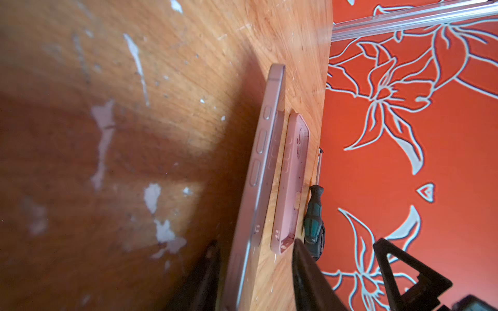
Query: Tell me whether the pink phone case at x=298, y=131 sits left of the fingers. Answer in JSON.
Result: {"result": false}
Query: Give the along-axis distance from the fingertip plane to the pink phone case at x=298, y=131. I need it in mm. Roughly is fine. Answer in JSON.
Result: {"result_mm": 136}
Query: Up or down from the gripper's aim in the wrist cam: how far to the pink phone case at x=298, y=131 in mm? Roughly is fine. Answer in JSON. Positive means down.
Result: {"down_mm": -12}
